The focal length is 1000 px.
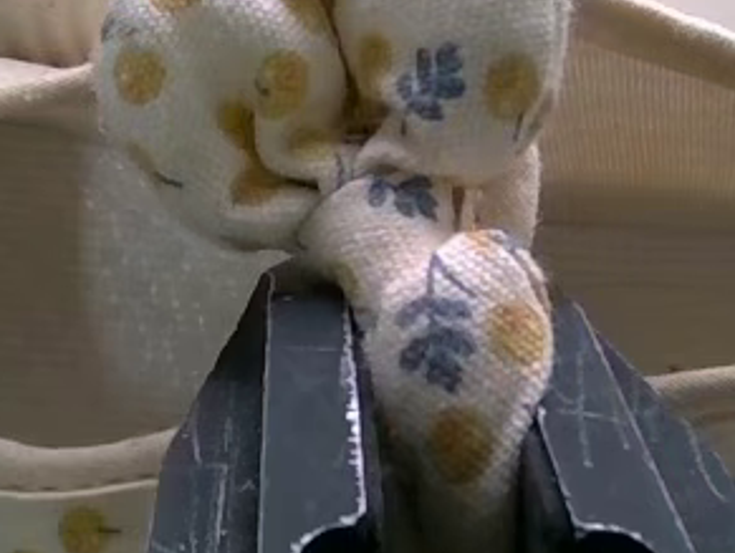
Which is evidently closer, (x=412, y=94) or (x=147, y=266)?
(x=412, y=94)

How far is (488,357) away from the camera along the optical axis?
69mm

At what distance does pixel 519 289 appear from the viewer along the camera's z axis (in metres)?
0.07

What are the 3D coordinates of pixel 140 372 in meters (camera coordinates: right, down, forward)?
(-0.025, 0.010, 0.108)

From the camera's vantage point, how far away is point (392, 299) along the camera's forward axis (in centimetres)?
7.4

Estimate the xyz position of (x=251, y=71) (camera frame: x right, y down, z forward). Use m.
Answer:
(-0.010, -0.017, 0.081)

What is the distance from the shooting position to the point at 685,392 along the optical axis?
3.83 inches

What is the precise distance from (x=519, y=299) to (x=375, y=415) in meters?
0.01

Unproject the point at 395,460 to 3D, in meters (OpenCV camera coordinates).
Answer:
(0.002, 0.013, 0.071)

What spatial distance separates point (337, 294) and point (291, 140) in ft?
0.04

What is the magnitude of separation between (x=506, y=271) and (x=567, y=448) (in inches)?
0.56

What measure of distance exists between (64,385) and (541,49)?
0.06 m

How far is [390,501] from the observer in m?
0.07

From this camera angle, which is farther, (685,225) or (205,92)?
(685,225)

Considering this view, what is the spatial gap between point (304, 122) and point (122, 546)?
4.4 centimetres

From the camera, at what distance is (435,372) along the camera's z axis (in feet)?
0.23

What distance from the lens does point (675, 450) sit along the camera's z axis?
6.8cm

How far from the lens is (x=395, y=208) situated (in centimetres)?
8.0

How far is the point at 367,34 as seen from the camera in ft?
0.26

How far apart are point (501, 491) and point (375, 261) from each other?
0.066ft

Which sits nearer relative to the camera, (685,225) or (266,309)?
(266,309)
